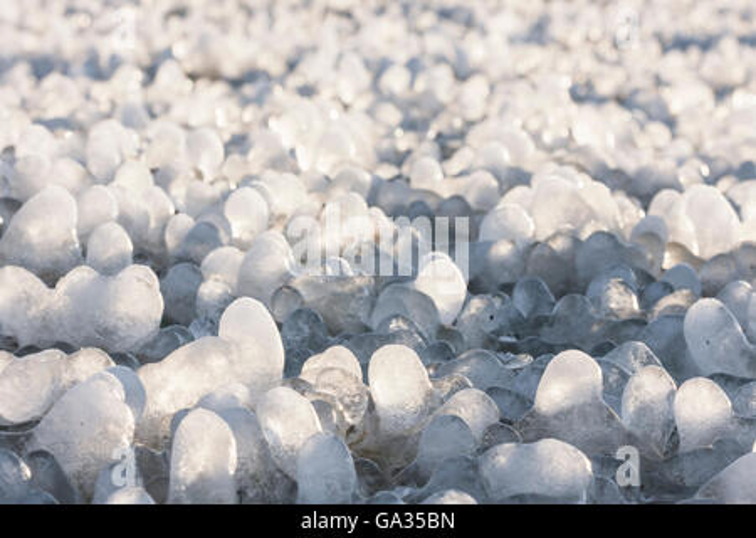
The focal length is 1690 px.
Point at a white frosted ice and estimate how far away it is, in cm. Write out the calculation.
Location: (399, 389)
Opposite edges: (392, 345), (405, 432)
Size in pixels = √((405 − 392)² + (432 − 345)²) = 88 px
True size ≈ 4.3 cm
Distance = focal length × true size ÷ size in pixels = 1690 × 4.3 ÷ 88 = 82.6 cm
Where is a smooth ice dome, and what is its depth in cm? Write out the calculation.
Location: (86, 429)
Opposite edges: (64, 469), (115, 379)
Size in pixels = √((115 − 64)² + (469 − 379)²) = 103 px
True size ≈ 4.7 cm
Distance = focal length × true size ÷ size in pixels = 1690 × 4.7 ÷ 103 = 77.1 cm
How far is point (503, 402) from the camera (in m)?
0.84
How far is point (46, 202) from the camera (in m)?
1.02
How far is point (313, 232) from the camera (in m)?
1.09
